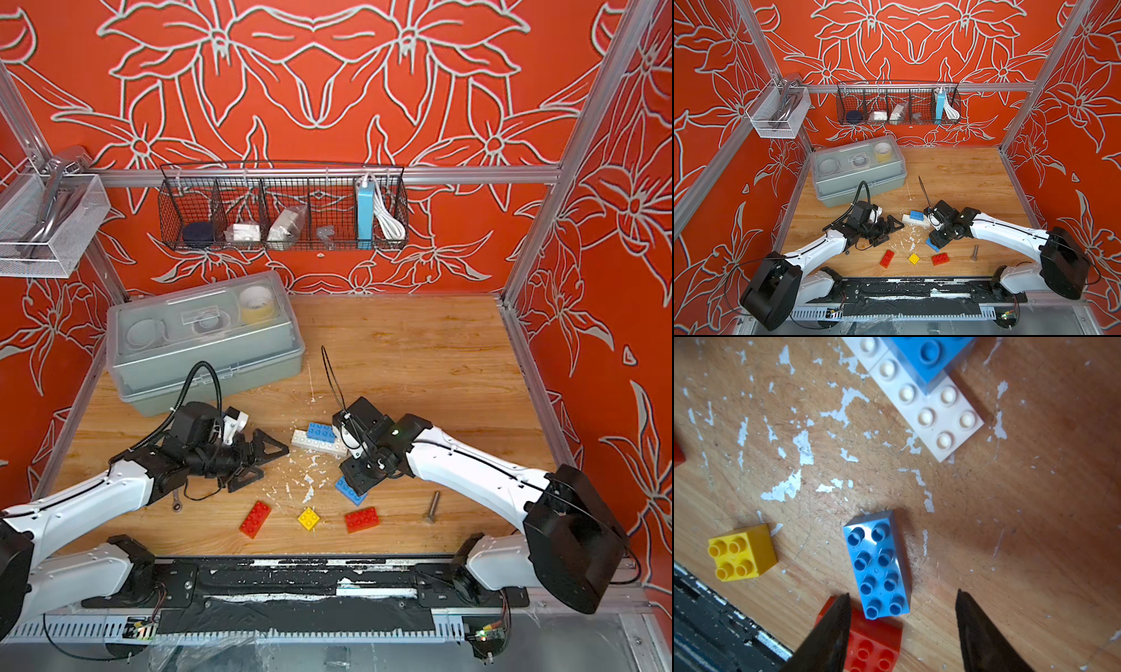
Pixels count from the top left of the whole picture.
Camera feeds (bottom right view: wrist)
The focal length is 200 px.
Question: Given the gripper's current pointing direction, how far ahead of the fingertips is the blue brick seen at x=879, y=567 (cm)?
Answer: 3.2 cm

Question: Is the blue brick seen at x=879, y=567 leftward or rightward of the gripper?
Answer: Left

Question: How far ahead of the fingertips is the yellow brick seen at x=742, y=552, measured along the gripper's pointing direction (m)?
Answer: 0.045 m

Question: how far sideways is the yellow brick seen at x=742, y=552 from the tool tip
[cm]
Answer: Left by 11.6 cm

